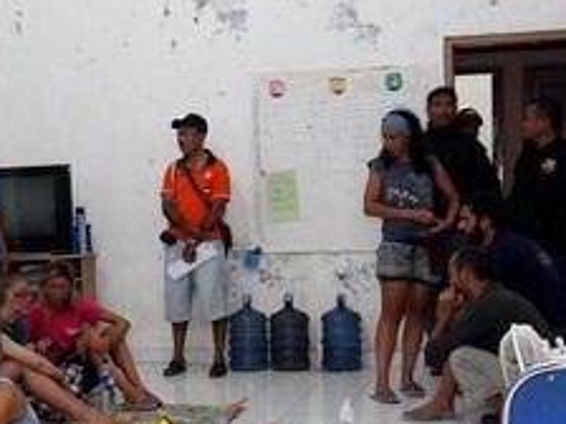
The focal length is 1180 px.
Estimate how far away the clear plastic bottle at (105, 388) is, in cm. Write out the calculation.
Opposite edges: (102, 362), (109, 415)
True size ≈ 28.8 cm
Size in the image = √((109 − 102)² + (415 − 362)²) = 53 px
Distance = focal length × true size ÷ size in the image = 1180 × 28.8 ÷ 53 = 641.2 cm
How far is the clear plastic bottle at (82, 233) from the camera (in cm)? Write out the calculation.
Opposite edges: (81, 206), (82, 254)
True size ≈ 33.6 cm
Size in the image = √((82 − 81)² + (254 − 206)²) = 48 px
Distance = focal length × true size ÷ size in the image = 1180 × 33.6 ÷ 48 = 826.0 cm
